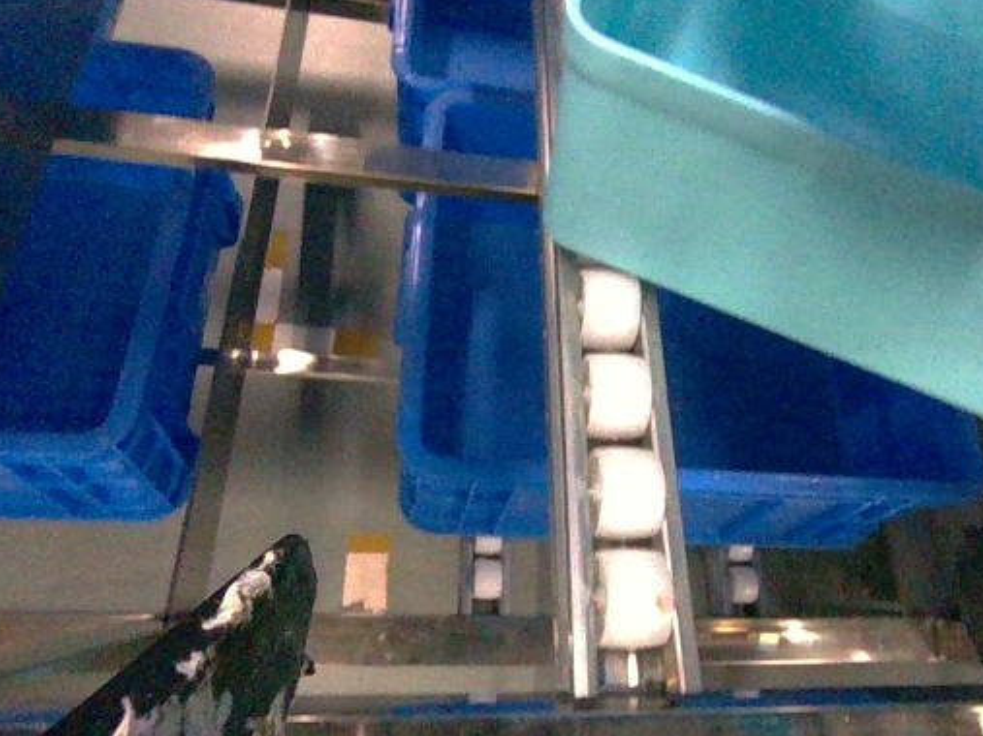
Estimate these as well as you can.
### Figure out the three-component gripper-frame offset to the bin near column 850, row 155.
Right 0.062 meters, then up 0.019 meters, then forward 0.122 meters.

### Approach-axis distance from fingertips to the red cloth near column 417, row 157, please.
No red cloth in view.

